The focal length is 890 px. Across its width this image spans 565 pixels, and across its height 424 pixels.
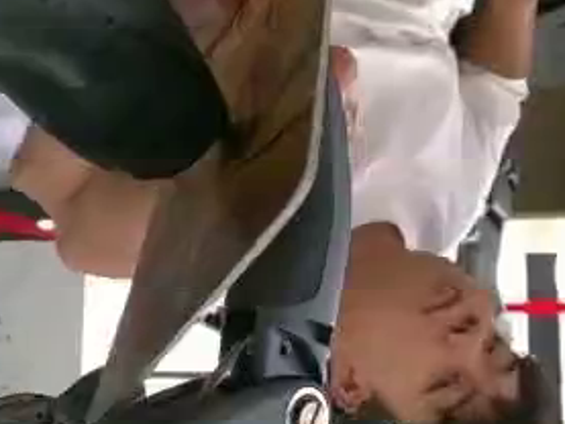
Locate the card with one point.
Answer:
(249,133)

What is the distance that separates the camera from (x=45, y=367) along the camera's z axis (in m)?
5.328

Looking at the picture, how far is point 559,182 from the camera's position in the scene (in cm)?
254.8

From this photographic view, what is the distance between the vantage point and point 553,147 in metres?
2.586

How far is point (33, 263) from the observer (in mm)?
5464
